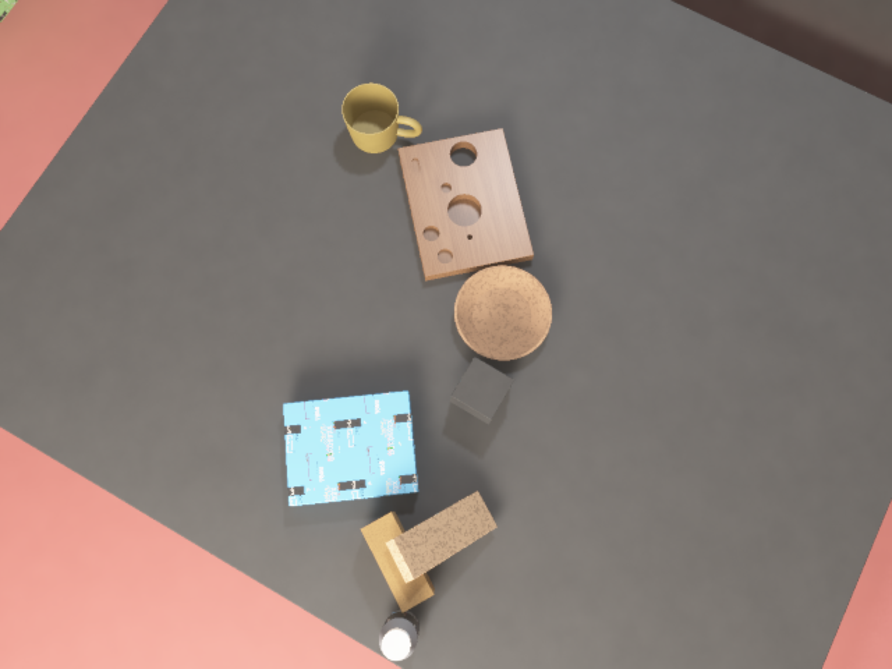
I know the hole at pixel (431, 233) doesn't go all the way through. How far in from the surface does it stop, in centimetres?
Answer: approximately 0.8 cm
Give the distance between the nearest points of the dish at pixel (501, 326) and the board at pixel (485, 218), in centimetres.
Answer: approximately 0.6 cm
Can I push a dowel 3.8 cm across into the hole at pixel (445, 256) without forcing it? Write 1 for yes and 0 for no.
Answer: 0
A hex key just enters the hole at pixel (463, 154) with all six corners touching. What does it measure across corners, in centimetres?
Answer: approximately 3.7 cm
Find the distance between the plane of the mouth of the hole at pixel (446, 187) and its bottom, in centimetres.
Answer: approximately 0.7 cm
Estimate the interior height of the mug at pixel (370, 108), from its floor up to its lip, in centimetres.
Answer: approximately 5.9 cm
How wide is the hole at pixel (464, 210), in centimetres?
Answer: approximately 4.6 cm
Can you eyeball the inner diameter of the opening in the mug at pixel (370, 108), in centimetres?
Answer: approximately 7.2 cm
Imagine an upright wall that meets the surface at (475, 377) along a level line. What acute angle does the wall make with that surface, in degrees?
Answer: approximately 90°
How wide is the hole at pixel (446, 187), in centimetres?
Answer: approximately 1.5 cm
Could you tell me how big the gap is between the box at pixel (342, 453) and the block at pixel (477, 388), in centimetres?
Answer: approximately 5.1 cm
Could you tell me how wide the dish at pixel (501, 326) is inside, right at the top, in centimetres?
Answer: approximately 11.9 cm
